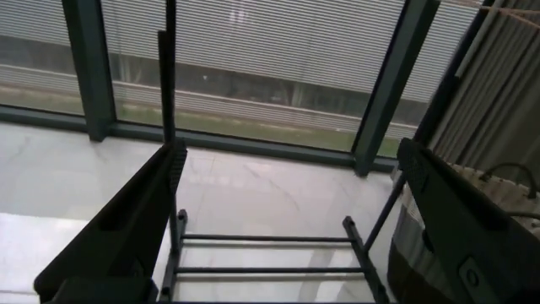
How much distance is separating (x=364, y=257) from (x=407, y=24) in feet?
3.575

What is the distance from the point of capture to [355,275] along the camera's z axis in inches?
40.08

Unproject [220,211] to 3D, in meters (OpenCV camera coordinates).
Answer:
(-0.199, 0.245, 1.173)

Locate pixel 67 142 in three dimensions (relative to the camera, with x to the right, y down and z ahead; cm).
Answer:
(-101.6, -6.1, 138.8)

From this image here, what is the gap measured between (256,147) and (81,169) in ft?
2.786

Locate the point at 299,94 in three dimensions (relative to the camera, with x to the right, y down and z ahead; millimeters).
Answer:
(176, -331, 1515)

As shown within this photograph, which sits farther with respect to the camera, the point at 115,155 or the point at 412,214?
the point at 115,155

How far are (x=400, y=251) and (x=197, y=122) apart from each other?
3.891ft

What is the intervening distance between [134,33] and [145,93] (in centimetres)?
30.3

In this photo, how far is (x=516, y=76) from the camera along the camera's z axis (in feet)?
3.996

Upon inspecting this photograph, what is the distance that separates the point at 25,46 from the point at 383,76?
5.949 feet

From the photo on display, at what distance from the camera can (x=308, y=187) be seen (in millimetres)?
1403

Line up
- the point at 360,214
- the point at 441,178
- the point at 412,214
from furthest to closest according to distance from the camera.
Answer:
the point at 360,214 > the point at 412,214 > the point at 441,178

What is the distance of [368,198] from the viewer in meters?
1.413

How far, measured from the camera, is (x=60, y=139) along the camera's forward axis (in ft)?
4.584

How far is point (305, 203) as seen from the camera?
130.2cm

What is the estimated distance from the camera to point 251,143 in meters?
1.573

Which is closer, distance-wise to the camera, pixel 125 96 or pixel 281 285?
pixel 281 285

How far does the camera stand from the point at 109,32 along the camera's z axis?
134.2 centimetres

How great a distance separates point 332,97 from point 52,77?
1485 mm

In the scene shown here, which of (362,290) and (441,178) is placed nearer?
(441,178)

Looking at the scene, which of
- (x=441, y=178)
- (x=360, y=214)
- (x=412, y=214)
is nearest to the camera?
(x=441, y=178)

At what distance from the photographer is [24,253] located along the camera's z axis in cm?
87.9
